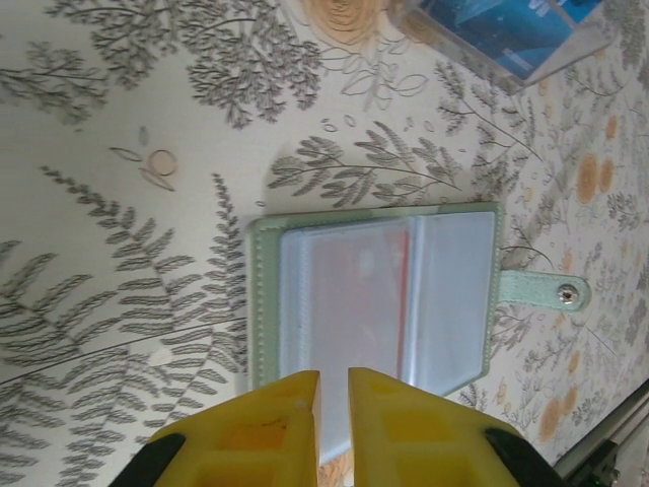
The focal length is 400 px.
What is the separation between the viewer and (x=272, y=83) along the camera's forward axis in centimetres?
12.9

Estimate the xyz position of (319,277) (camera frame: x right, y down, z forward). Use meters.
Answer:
(-0.003, 0.012, 0.140)

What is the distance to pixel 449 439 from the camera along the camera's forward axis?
0.063 m

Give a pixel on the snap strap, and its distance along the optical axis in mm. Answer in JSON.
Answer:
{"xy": [543, 292], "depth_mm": 232}

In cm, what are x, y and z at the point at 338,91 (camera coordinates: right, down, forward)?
(0.4, -5.6, 14.6)

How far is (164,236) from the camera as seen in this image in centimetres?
11.5

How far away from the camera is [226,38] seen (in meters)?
0.118

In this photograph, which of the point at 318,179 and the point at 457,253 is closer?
the point at 318,179

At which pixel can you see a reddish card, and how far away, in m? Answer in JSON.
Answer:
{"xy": [355, 289], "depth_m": 0.153}

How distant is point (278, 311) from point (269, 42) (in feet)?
0.290

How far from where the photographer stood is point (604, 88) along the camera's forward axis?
301 mm

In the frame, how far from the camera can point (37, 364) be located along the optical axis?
0.100 metres

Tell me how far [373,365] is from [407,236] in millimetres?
56

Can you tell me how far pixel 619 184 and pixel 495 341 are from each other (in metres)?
0.219

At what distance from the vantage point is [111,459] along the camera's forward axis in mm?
115

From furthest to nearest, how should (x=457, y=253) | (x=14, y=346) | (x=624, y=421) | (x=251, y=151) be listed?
(x=624, y=421) → (x=457, y=253) → (x=251, y=151) → (x=14, y=346)

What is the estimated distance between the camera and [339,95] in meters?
0.146

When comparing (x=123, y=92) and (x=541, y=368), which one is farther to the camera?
(x=541, y=368)

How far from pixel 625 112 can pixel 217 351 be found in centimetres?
38.7
